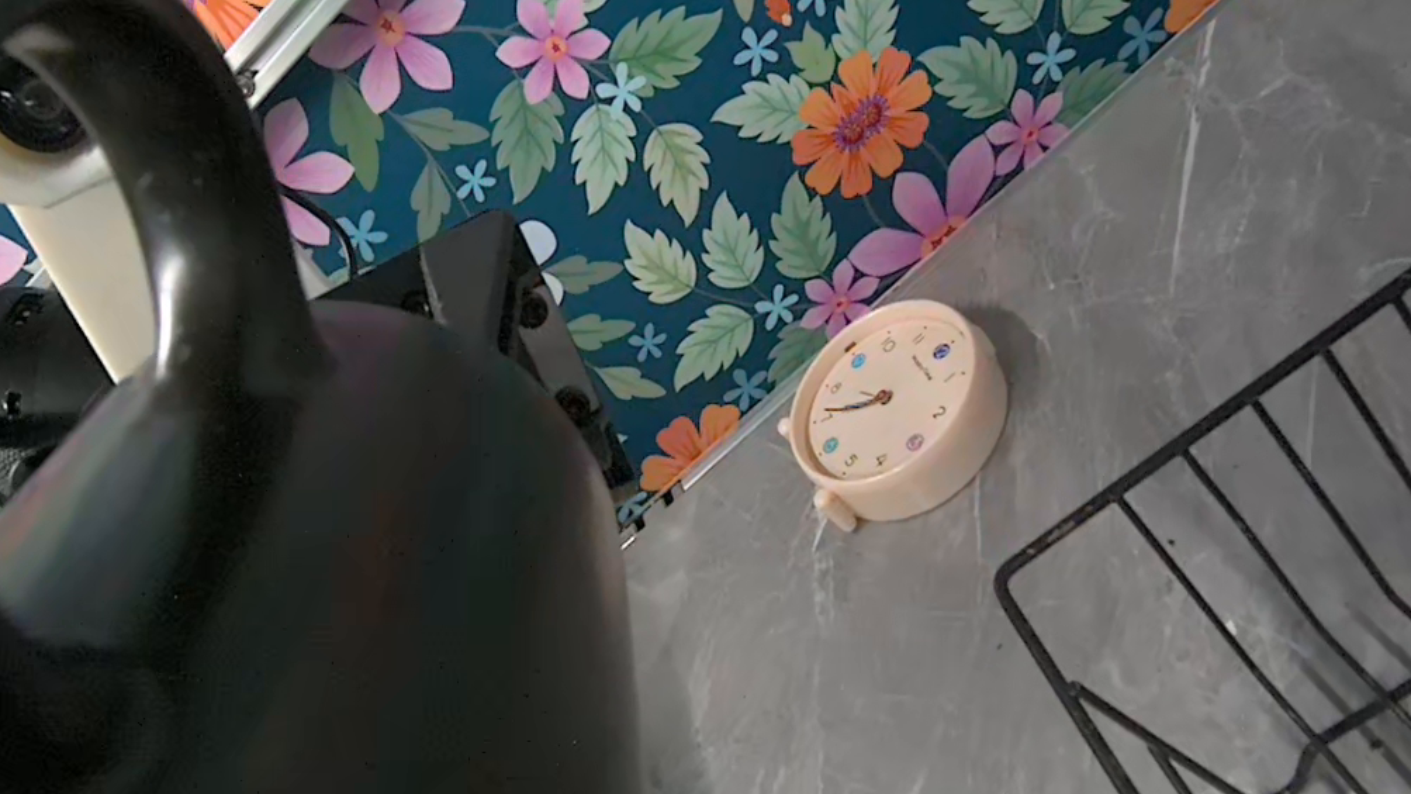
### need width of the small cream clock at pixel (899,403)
12.6 centimetres.

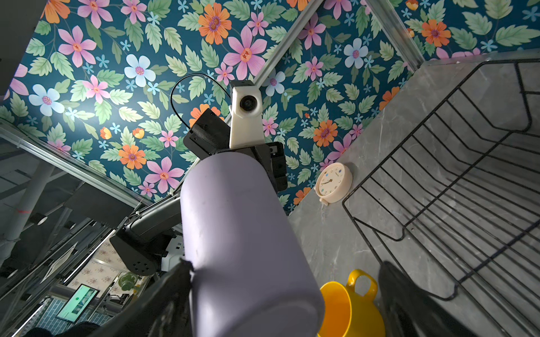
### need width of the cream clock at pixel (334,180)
12.3 centimetres.

